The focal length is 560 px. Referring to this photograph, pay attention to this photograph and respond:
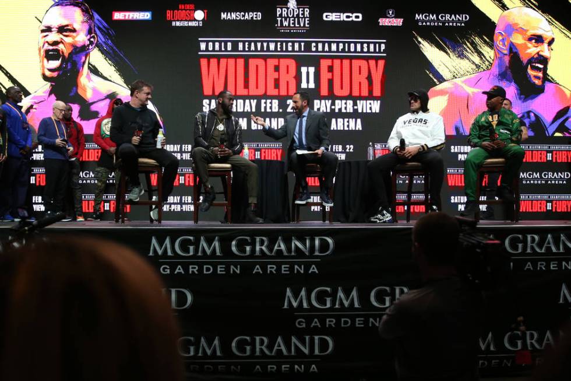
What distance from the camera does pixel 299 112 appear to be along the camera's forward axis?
5.89 m

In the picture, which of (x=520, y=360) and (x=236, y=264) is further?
(x=236, y=264)

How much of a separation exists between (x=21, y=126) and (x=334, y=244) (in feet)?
14.1

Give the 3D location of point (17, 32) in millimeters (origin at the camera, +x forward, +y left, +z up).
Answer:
(7188, 3446, 2033)

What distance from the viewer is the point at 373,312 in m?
3.74

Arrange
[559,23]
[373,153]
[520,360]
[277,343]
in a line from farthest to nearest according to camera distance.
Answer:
[559,23]
[373,153]
[277,343]
[520,360]

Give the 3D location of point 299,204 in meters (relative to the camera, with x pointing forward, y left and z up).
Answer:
(5.46, -0.14, -0.14)

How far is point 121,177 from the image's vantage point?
16.0 feet

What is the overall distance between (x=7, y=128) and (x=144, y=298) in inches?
252

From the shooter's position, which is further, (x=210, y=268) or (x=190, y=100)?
(x=190, y=100)

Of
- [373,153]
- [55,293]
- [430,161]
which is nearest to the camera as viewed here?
[55,293]

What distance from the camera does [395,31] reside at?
7.39 meters

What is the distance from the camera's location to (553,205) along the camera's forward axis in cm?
738

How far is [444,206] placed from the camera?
7.39 m

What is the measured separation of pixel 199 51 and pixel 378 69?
237cm

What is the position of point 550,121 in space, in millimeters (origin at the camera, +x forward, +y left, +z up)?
(7426, -3522, 914)

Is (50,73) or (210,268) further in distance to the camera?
(50,73)

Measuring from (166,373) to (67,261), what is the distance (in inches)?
5.4

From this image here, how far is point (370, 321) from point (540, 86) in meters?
5.22

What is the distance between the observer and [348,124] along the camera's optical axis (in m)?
7.36

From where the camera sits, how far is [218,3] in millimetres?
7328

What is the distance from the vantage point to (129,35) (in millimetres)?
7320

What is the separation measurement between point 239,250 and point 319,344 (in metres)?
0.82
